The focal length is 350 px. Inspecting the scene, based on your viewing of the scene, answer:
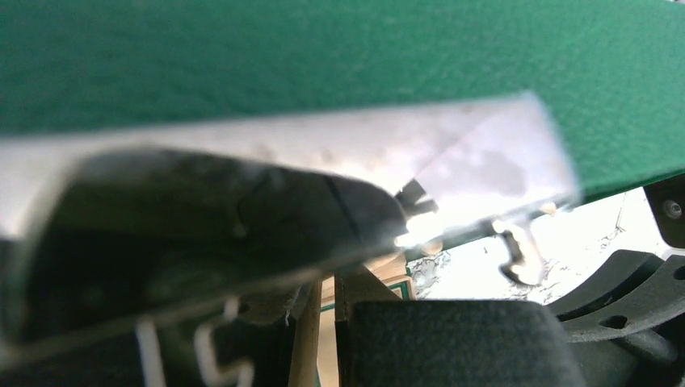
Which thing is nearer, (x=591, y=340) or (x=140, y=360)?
(x=140, y=360)

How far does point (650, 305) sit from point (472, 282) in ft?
0.632

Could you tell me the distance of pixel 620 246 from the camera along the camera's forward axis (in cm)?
42.5

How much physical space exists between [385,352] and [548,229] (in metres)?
0.397

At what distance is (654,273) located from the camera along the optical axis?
0.464 ft

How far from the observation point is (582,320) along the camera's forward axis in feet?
0.461

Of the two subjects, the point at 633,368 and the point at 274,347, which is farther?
the point at 633,368

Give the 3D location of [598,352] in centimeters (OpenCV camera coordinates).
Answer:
(9.8, 6.0, 13.4)

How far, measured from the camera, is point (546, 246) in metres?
0.365

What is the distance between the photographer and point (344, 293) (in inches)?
3.23

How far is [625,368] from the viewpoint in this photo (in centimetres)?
13.3

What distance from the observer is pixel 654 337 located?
0.127 metres

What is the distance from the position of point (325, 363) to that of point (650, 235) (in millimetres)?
484

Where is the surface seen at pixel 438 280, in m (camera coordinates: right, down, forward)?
(0.079, 0.071, 0.301)

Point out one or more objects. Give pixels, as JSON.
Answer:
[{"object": "green lid", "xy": [323, 48]}]

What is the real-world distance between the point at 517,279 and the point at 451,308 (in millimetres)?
355

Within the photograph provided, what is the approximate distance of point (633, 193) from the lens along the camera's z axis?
443mm

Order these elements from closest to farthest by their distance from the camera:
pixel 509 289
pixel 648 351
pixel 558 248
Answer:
pixel 648 351, pixel 509 289, pixel 558 248
